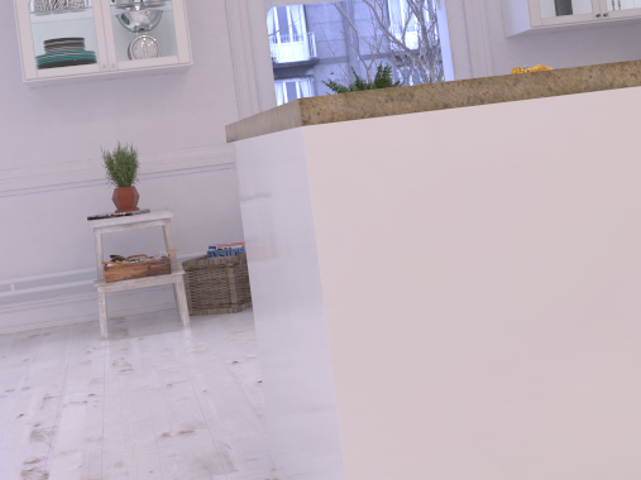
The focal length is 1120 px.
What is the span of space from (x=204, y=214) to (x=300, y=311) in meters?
4.01

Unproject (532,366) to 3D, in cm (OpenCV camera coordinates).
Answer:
(35, 21, 187)

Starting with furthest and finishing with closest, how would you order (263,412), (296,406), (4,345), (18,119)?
(18,119) > (4,345) > (263,412) > (296,406)

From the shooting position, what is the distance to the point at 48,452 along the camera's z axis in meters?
3.22

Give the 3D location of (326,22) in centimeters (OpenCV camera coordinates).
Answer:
(5, -186, 944)

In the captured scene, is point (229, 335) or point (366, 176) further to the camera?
point (229, 335)

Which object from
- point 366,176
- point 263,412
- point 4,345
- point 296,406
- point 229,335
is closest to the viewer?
point 366,176

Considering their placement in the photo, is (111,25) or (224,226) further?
(224,226)

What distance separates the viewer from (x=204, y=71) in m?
5.97

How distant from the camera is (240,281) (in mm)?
5569

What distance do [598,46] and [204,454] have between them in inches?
167

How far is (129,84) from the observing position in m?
5.90

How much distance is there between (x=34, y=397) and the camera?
13.3 feet

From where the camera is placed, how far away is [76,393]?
158 inches

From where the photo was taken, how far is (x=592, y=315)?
6.17 feet

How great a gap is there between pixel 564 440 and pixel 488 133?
20.7 inches

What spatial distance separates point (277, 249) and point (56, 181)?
3.83 meters

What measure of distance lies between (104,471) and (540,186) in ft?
5.17

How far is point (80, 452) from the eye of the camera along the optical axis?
3.17 meters

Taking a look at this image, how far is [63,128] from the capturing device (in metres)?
5.85

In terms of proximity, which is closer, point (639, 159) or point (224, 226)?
point (639, 159)

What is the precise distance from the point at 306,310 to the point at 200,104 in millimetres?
4131

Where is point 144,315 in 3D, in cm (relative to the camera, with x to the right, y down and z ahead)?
(-90, 38, 584)
